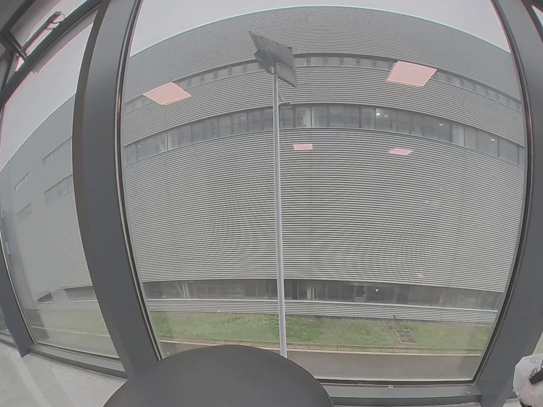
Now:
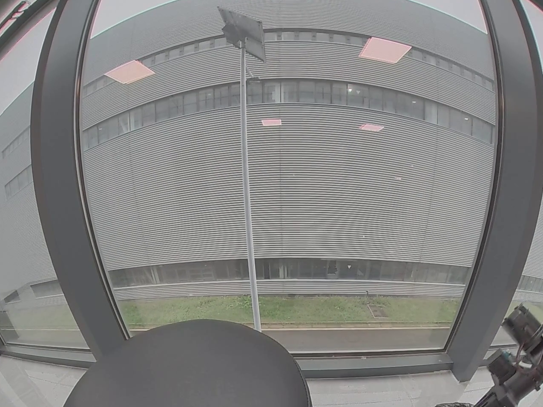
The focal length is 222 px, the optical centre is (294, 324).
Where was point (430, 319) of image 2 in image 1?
[459, 346]
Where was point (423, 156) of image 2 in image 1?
[452, 180]
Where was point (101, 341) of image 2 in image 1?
[130, 350]
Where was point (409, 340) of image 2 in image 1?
[437, 367]
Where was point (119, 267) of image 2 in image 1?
[152, 279]
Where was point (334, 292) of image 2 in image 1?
[361, 316]
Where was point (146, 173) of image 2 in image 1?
[180, 191]
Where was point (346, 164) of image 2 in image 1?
[376, 187]
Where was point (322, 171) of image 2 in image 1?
[352, 195]
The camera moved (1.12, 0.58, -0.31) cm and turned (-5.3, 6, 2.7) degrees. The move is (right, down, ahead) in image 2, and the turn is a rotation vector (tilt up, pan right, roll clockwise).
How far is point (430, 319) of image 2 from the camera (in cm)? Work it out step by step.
Same point in image 1: (459, 346)
Lens distortion: too large to triangulate
Estimated depth ≈ 81.0 cm
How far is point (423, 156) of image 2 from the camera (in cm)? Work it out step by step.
Same point in image 1: (452, 180)
Lens distortion: too large to triangulate
Estimated depth ≈ 50.3 cm
